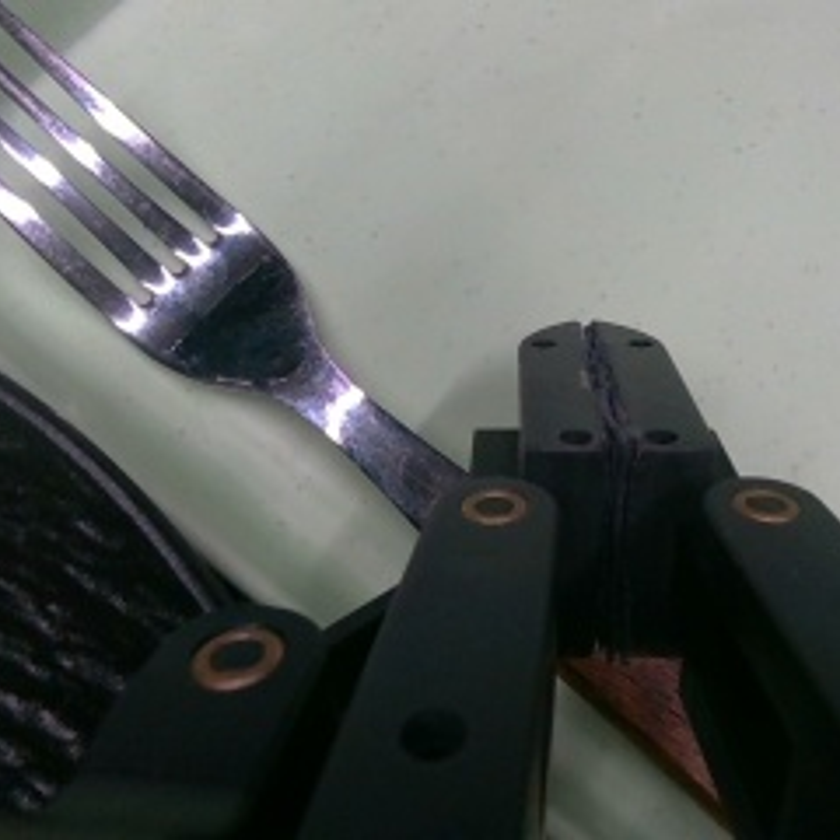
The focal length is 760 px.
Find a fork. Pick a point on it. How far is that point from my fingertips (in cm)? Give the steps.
Where the fingertips would meet: pixel (600, 433), depth ~ 11.2 cm
Fork: pixel (215, 316), depth ~ 11.1 cm
Forward = object depth - fingertip depth = 11.1 - 11.2 = -0.1 cm
Right of the fingertips ~ -5.6 cm
Down from the fingertips ~ -1.7 cm
Distance = sqrt(forward**2 + right**2 + down**2) = sqrt((-0.1)**2 + (-5.6)**2 + (-1.7)**2) = 5.9 cm
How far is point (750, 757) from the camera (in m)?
0.07
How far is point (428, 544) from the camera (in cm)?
7.0
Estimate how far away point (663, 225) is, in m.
0.12
